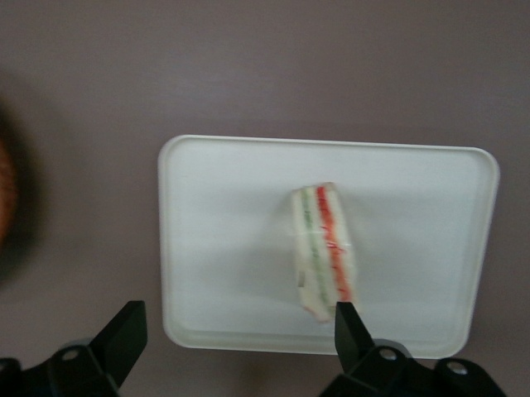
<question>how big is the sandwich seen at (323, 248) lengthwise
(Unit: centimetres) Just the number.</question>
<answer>14.4</answer>
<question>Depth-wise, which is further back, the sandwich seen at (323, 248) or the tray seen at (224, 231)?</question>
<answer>tray</answer>
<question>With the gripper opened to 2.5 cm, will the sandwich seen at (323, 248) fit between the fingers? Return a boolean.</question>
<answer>False</answer>
